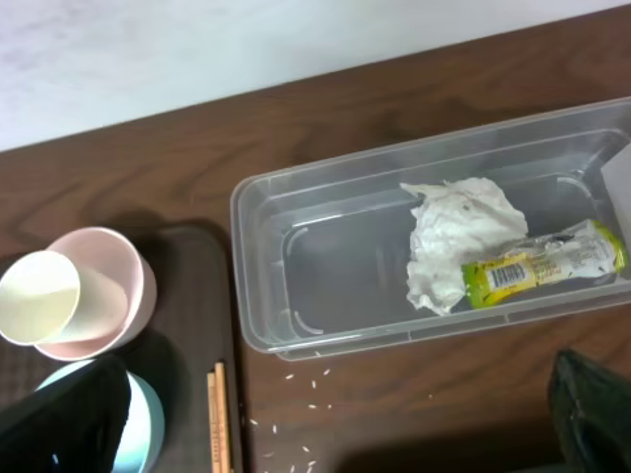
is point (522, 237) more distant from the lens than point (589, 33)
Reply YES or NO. NO.
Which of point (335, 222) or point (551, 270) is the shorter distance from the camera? point (551, 270)
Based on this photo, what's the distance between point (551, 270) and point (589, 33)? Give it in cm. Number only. 27.2
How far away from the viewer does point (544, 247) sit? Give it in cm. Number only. 34.4
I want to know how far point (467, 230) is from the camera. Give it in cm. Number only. 36.2
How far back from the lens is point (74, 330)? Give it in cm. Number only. 34.6
